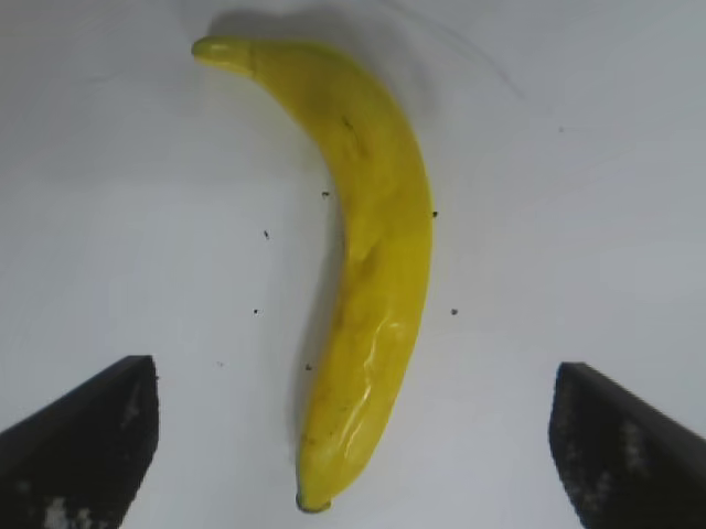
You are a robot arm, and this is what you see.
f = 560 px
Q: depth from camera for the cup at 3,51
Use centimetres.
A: not in this picture
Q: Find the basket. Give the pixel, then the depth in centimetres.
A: not in the image
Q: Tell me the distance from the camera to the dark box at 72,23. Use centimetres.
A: not visible
